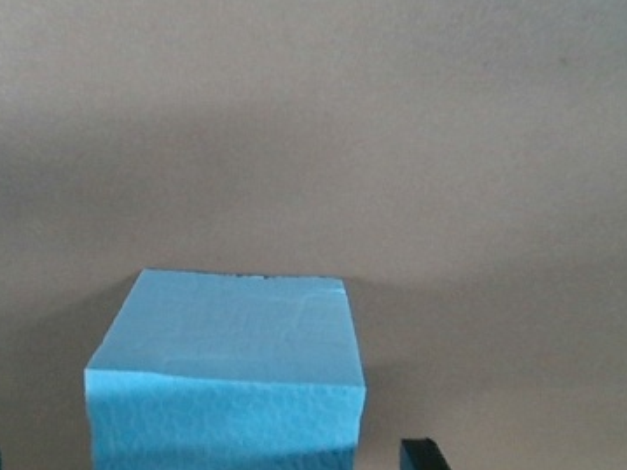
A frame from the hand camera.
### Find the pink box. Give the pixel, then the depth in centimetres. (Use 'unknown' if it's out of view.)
unknown

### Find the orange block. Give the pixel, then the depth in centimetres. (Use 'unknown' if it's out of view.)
unknown

